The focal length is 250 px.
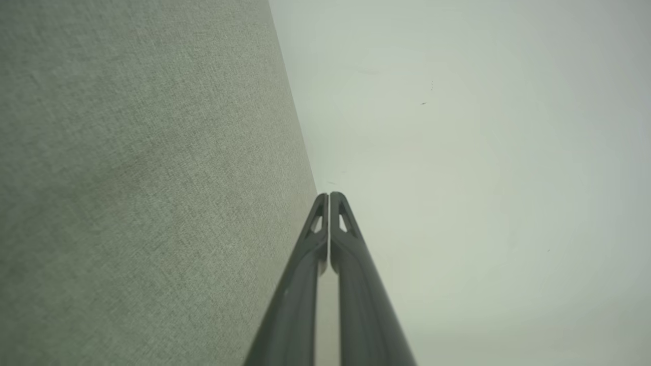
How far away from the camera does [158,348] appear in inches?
5.72

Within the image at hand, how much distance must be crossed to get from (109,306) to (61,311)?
2.2cm

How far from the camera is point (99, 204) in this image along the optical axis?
126mm

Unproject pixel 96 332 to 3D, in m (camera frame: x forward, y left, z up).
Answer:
(0.118, 0.117, -0.071)

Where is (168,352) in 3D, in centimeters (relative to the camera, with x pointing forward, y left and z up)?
(15.0, 10.0, -10.1)

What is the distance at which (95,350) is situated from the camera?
0.12m

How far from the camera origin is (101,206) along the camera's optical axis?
0.416ft

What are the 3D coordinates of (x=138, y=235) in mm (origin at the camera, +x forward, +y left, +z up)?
(144, 113, -26)

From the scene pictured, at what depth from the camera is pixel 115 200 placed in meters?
0.13

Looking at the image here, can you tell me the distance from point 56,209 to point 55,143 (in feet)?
0.10

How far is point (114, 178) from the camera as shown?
13.4cm

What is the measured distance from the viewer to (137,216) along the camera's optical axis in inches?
5.66

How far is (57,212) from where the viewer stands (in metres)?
0.11

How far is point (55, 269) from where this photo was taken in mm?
105
